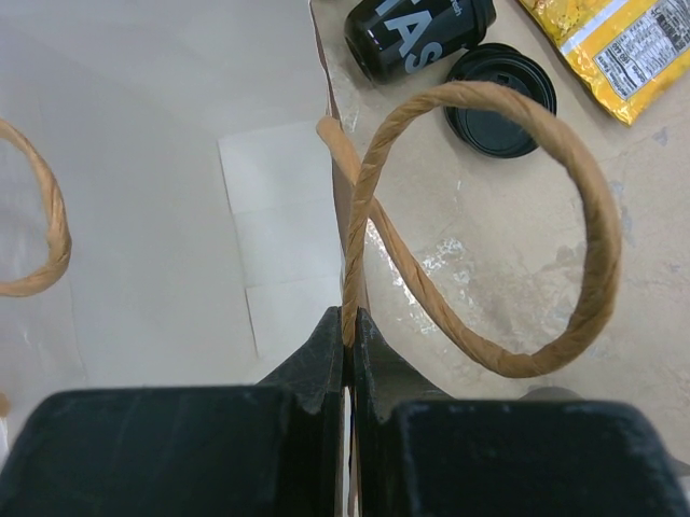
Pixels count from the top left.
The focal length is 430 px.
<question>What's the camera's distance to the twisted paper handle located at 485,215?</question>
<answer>40.9 centimetres</answer>
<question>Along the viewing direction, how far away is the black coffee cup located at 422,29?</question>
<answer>32.0 centimetres</answer>
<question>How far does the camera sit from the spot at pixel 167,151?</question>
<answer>37.4 centimetres</answer>
